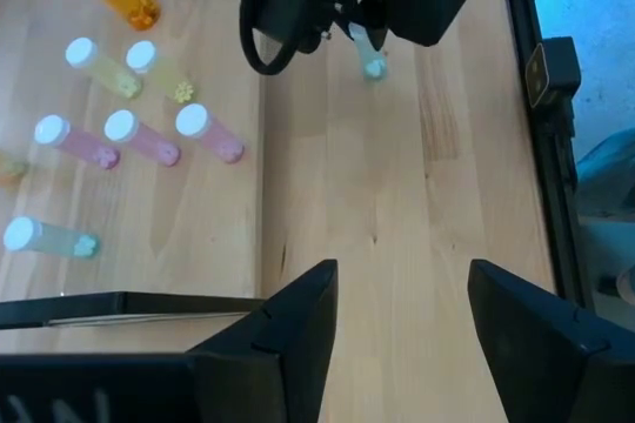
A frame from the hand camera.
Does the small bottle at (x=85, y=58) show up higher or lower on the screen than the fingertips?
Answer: higher
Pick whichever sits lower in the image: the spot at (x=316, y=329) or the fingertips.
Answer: the spot at (x=316, y=329)
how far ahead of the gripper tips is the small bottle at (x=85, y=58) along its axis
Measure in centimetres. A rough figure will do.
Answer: 26
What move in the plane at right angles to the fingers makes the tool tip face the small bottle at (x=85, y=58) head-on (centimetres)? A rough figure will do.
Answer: left by 26; up by 7
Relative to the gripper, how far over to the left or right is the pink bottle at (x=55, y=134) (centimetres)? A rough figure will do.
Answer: left by 27
